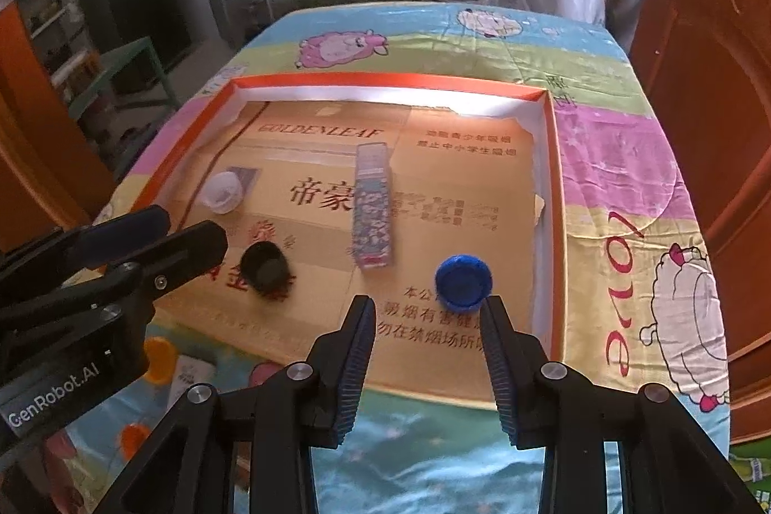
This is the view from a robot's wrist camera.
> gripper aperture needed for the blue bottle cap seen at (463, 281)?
about 3.1 cm
